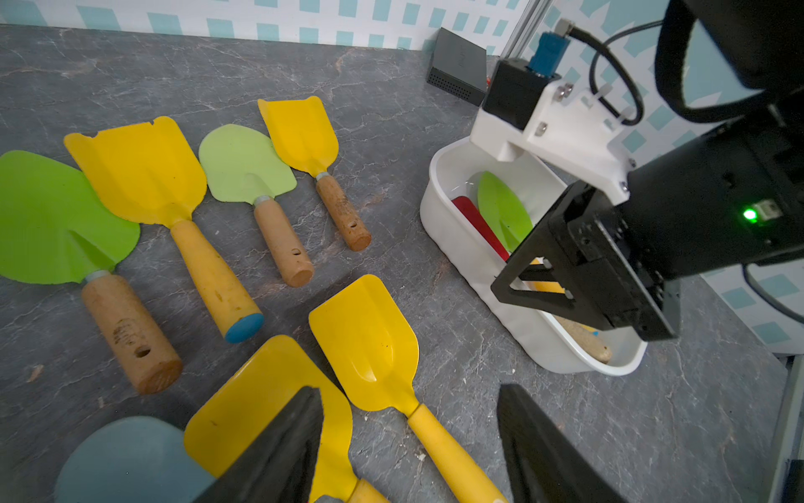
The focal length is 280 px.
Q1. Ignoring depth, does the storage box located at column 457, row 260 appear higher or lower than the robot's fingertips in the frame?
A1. higher

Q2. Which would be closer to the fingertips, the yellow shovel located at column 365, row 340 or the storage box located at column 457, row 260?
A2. yellow shovel

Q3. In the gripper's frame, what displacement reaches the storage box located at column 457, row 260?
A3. right 53 mm, down 57 mm, forward 186 mm

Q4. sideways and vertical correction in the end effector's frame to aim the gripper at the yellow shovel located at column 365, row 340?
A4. left 32 mm, down 76 mm

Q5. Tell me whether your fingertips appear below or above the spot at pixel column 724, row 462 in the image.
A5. above

